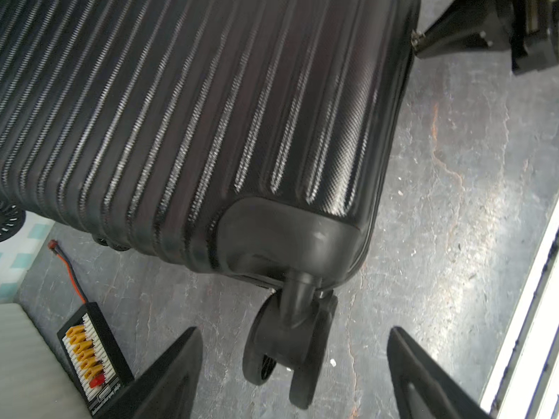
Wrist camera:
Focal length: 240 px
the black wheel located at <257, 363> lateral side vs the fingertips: left
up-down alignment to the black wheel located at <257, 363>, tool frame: down: 1.9in
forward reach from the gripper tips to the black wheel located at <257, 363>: 0.9in
